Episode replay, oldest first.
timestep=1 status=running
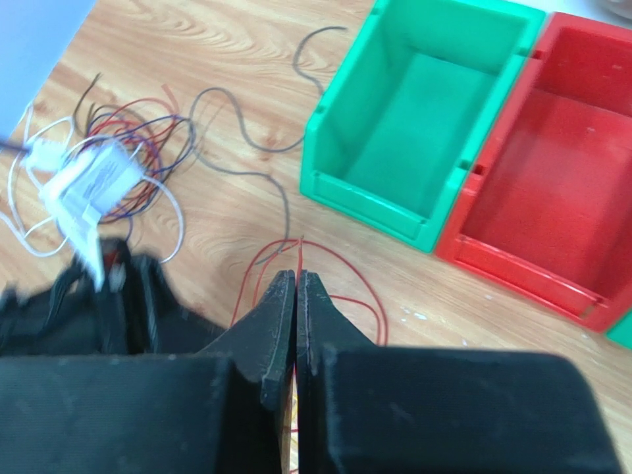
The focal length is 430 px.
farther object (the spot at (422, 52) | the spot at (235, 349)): the spot at (422, 52)
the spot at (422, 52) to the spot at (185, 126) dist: 9.7 inches
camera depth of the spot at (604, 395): 12.0 inches
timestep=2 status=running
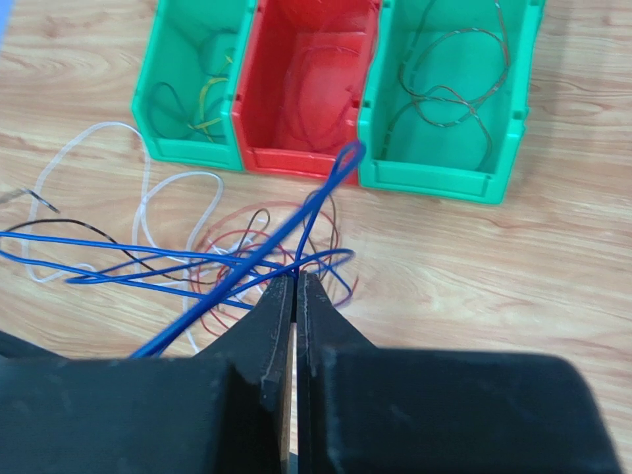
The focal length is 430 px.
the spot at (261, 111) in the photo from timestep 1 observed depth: 16.7 inches
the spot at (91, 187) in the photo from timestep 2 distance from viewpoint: 20.9 inches
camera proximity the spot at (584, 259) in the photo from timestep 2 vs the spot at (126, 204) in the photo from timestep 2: the spot at (584, 259) in the photo from timestep 2
